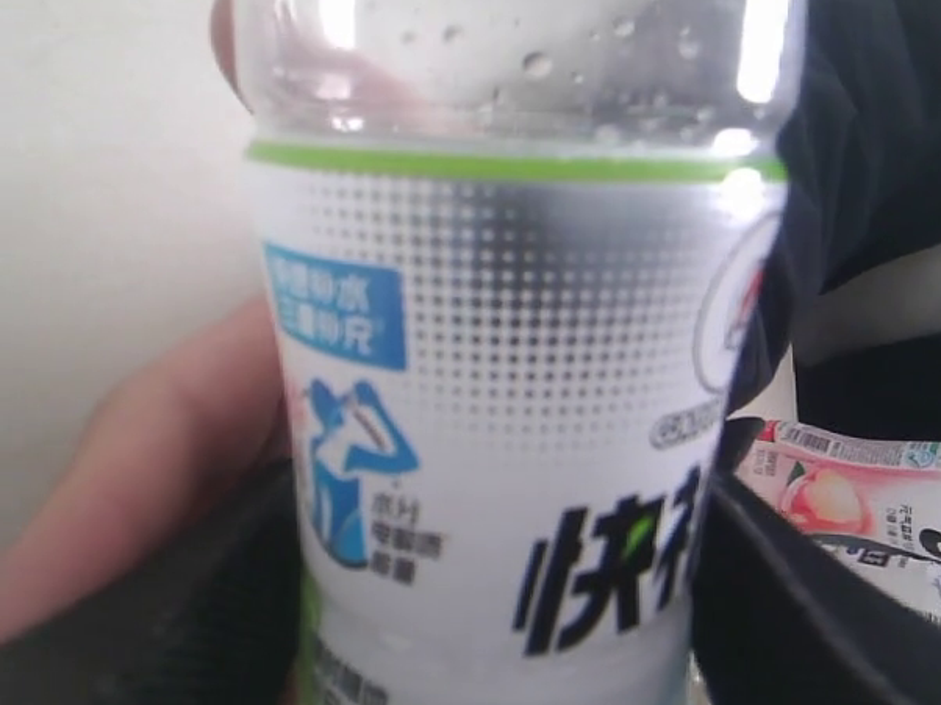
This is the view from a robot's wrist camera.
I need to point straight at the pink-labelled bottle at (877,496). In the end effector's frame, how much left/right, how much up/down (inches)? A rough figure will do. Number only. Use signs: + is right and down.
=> 8, 7
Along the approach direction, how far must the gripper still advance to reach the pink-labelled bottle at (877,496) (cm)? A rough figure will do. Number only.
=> 26
